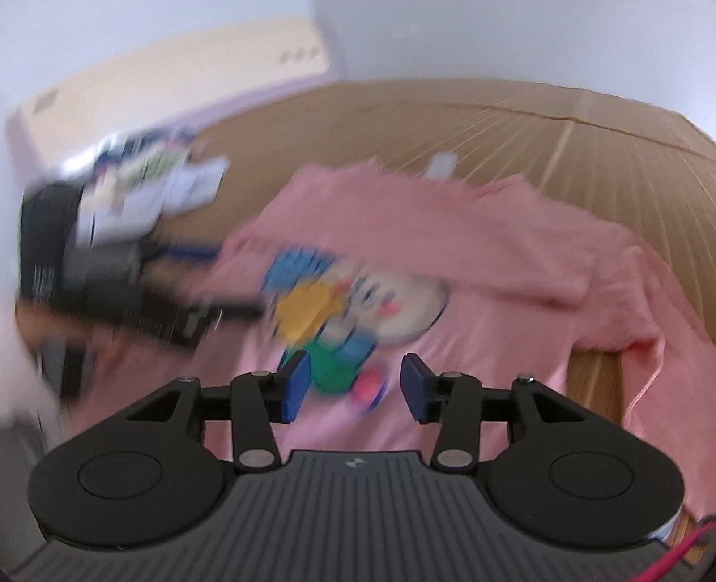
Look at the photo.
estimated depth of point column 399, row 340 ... 20.7 cm.
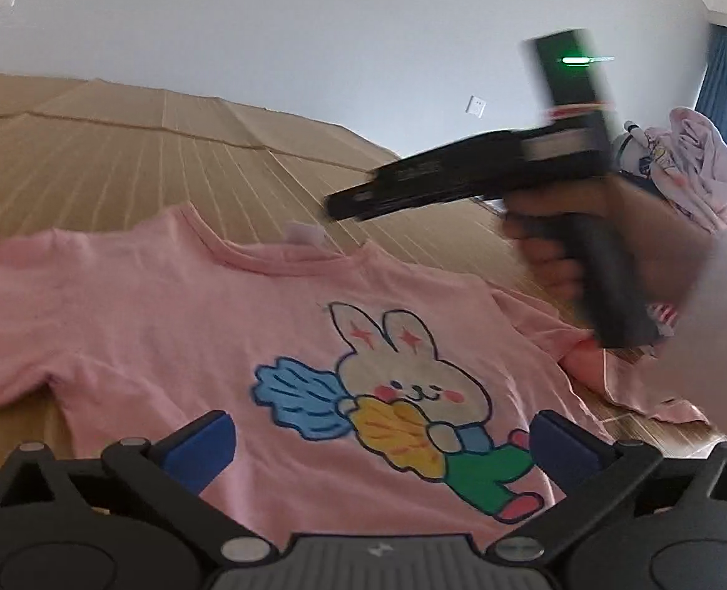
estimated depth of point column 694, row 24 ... 213.8 cm.
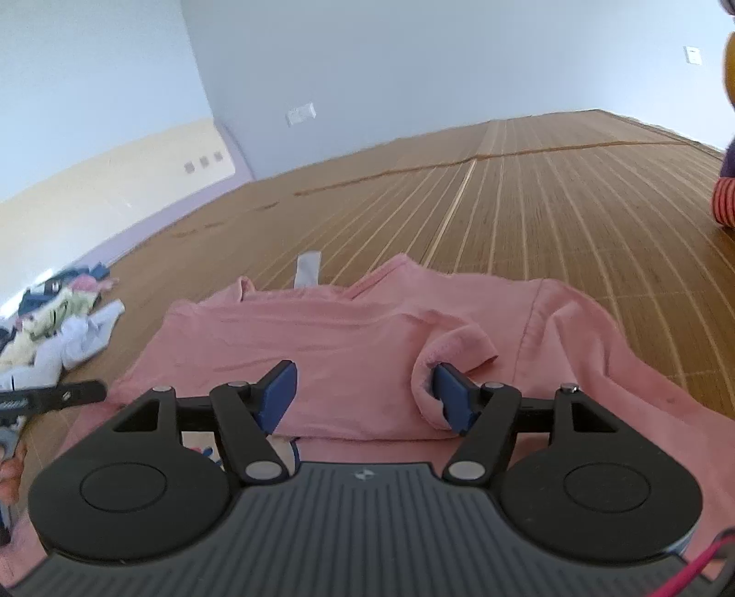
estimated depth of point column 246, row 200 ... 120.6 cm.
